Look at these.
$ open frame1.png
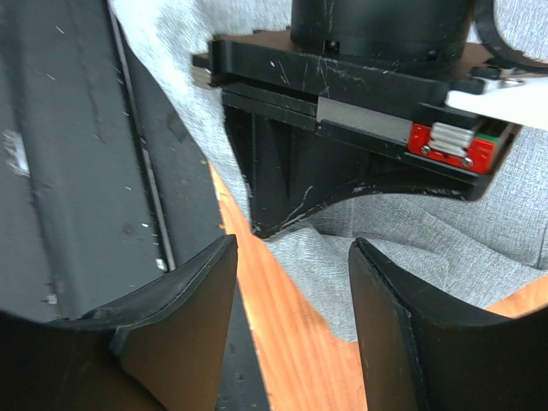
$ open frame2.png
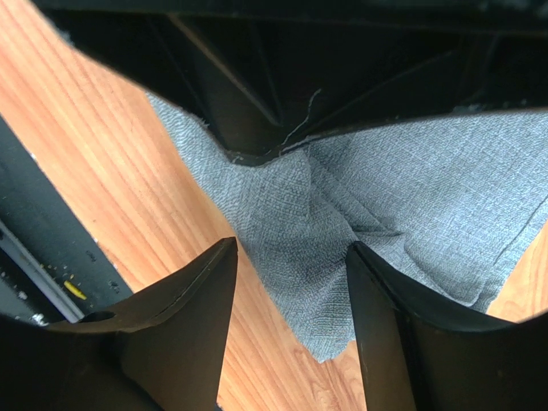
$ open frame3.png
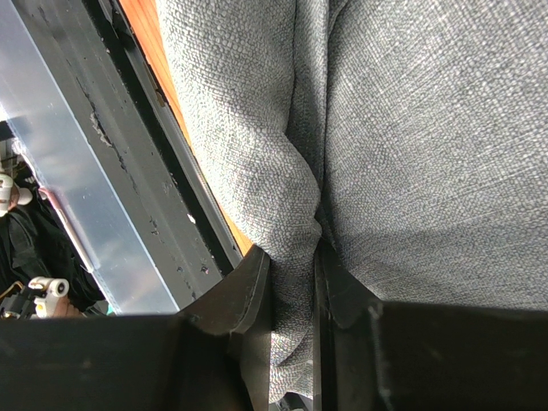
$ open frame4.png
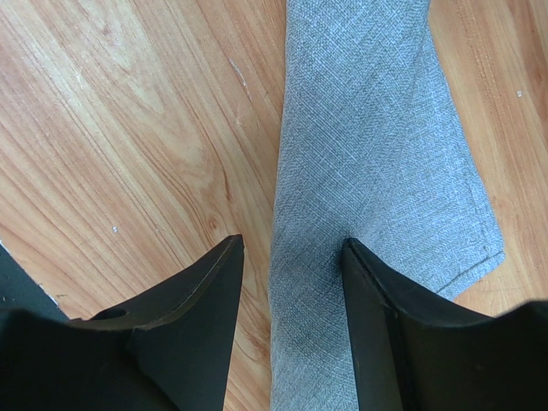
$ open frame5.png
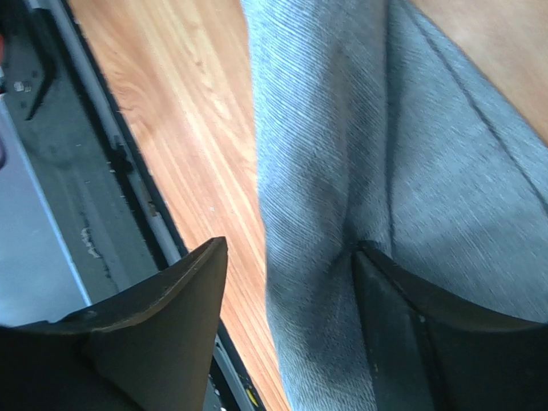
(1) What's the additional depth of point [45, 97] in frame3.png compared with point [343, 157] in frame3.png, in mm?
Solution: 244 mm
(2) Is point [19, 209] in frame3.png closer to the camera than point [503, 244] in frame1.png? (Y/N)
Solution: N
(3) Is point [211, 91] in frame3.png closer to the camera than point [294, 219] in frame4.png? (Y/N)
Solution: Y
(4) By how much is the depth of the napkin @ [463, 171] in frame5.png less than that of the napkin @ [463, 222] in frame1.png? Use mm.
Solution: 95 mm
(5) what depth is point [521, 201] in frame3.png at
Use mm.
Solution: 88 mm
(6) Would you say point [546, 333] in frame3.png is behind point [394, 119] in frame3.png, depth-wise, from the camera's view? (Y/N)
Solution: N
